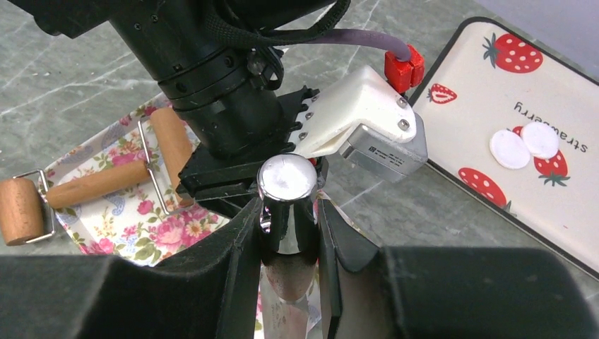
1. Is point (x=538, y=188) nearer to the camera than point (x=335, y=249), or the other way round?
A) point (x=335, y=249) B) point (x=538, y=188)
A) point (x=335, y=249)
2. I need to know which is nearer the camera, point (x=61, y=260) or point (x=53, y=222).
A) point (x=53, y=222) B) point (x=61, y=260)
B) point (x=61, y=260)
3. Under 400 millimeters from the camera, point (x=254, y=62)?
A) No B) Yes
B) Yes
